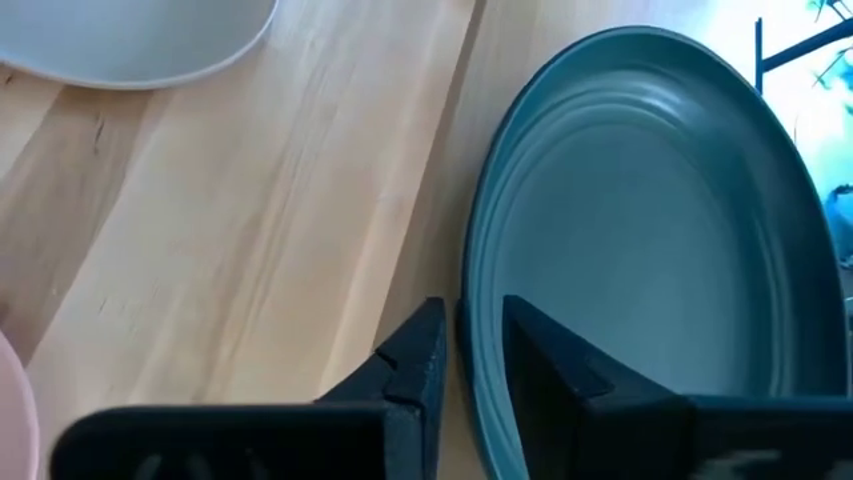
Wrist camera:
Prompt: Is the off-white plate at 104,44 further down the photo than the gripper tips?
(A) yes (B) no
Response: B

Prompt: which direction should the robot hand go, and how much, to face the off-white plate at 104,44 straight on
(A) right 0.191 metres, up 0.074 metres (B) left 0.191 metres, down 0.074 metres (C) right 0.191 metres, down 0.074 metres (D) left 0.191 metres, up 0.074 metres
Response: D

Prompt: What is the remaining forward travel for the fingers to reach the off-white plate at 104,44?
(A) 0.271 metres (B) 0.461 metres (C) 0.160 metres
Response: C

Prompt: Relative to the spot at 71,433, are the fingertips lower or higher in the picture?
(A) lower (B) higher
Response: B

